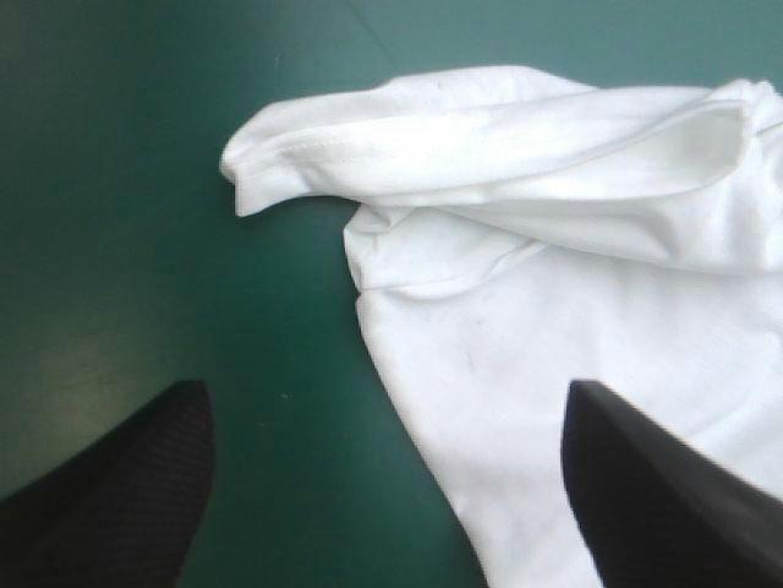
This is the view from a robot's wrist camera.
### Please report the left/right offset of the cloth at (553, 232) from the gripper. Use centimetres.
right 6.6 cm

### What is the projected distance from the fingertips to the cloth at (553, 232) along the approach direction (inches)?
5.0 in

